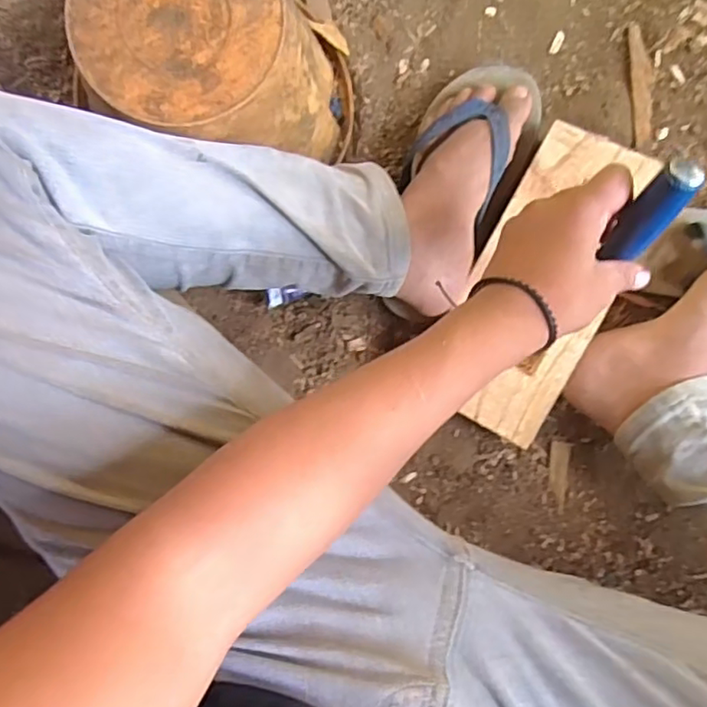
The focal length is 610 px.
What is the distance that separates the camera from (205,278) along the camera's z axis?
43.9 centimetres

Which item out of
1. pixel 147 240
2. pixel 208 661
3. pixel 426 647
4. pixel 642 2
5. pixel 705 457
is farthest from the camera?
pixel 642 2

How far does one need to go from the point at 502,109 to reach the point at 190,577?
45.6cm

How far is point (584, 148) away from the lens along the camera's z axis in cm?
51.2

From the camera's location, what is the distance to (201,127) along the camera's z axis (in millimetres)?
449

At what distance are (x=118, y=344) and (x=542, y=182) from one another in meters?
0.378

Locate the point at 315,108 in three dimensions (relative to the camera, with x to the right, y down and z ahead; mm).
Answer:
(-34, -221, 538)

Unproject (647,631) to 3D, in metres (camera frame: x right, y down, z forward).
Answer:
(0.172, 0.162, 0.361)

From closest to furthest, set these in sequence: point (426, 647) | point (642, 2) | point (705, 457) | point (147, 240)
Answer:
point (426, 647) < point (147, 240) < point (705, 457) < point (642, 2)

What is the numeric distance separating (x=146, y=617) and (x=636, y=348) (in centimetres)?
44.3

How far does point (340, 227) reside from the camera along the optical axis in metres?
0.467

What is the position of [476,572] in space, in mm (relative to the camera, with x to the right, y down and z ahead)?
(70, 124, 349)

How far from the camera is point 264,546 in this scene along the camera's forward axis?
0.251 metres

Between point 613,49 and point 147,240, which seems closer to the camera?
point 147,240

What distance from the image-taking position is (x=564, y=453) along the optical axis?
0.571 m

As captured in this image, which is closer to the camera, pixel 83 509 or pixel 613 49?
pixel 83 509

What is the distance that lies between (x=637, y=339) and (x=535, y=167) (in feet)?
0.568

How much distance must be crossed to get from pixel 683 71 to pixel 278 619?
22.83 inches

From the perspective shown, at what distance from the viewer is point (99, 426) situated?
0.320 m

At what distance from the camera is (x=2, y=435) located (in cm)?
31.3

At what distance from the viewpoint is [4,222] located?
12.33 inches

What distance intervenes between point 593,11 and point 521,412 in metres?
0.386
